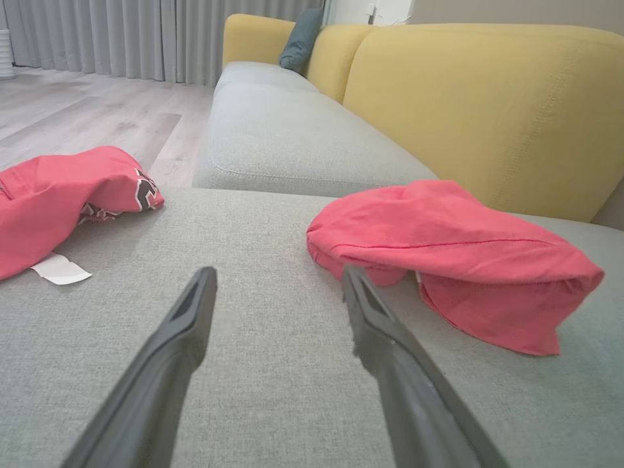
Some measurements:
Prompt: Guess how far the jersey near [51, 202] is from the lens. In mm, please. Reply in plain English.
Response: The depth of the jersey near [51, 202] is 229 mm.

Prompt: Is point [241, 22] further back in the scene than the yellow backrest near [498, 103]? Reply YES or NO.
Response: YES.

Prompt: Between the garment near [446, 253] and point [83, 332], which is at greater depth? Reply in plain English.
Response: From the camera's viewpoint, the farther of the garment near [446, 253] and point [83, 332] is the garment near [446, 253].

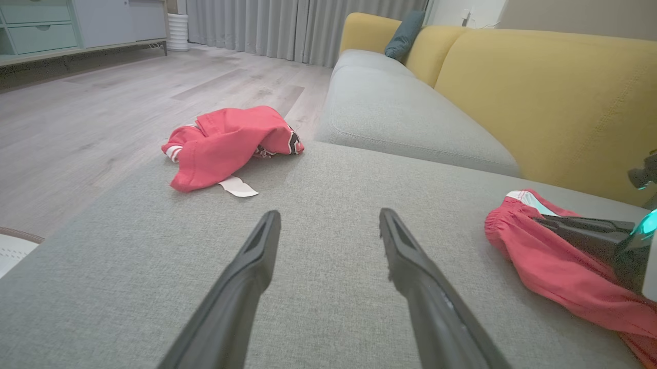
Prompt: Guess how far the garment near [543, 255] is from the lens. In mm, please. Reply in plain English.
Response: The depth of the garment near [543, 255] is 229 mm.

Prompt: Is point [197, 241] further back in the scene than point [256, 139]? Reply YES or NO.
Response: NO.

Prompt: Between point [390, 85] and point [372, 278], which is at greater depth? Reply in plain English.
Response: From the camera's viewpoint, the farther of point [390, 85] and point [372, 278] is point [390, 85].

